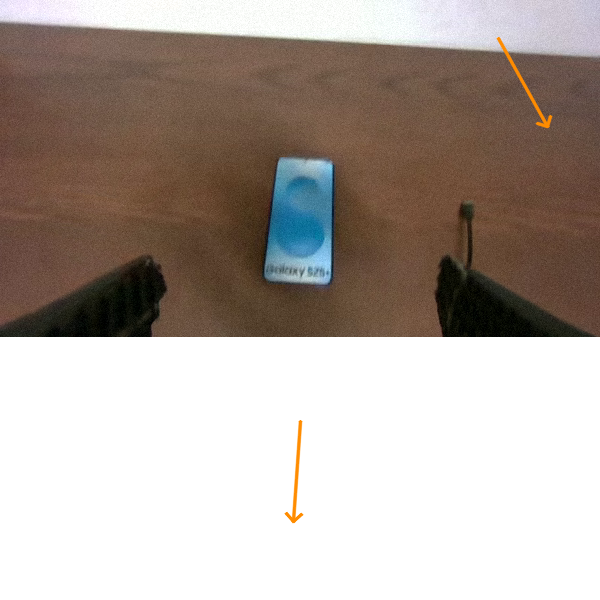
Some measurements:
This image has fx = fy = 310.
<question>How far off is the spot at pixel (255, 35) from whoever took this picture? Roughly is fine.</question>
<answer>It's roughly 539 mm from the lens.</answer>
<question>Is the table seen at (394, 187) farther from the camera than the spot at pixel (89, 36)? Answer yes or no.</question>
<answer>No</answer>
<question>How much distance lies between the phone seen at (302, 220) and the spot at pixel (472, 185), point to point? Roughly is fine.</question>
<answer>The distance is about 234 mm.</answer>
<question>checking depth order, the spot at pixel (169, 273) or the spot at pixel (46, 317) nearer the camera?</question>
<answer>The spot at pixel (46, 317) is the nearer one.</answer>
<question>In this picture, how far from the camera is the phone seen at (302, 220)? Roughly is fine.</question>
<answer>It's roughly 350 mm from the lens.</answer>
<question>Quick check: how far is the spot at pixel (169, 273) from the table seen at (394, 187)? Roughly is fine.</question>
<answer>They're about 282 mm apart.</answer>
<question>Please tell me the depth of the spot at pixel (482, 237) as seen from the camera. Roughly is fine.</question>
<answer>About 362 mm.</answer>
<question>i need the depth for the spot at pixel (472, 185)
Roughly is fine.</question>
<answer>I'd say 400 mm.</answer>
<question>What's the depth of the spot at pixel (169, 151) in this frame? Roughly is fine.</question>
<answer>Its depth is about 402 mm.</answer>
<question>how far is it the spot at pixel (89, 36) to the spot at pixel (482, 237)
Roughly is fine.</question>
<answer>Looks like 676 mm.</answer>
